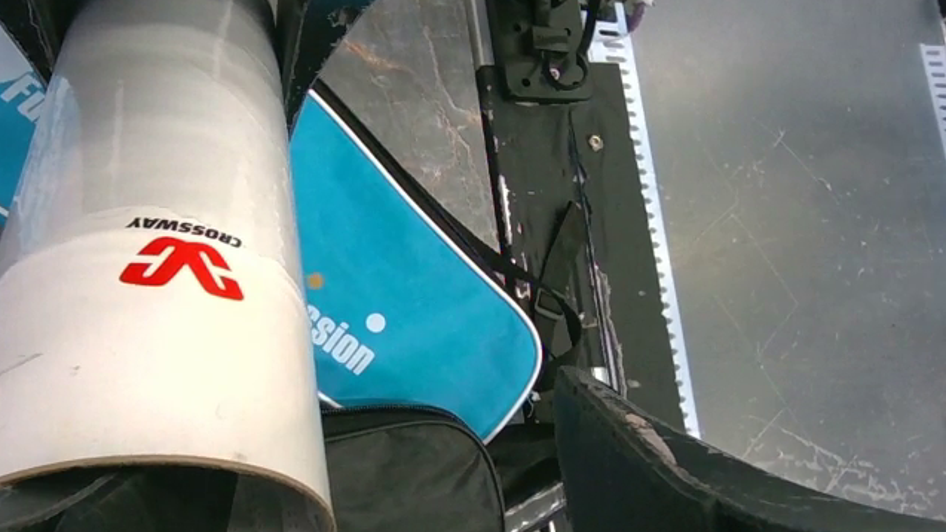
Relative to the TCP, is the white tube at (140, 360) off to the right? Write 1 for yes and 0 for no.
0
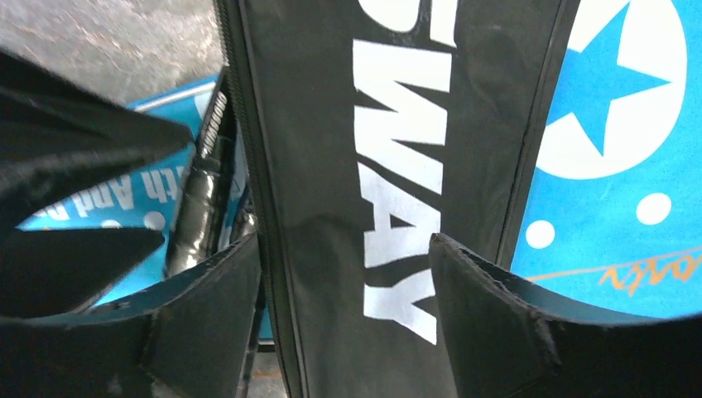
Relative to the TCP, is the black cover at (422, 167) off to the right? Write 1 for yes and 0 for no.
1
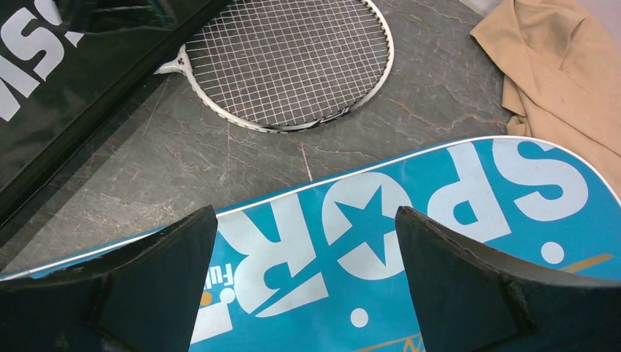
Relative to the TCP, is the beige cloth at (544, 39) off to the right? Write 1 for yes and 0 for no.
1
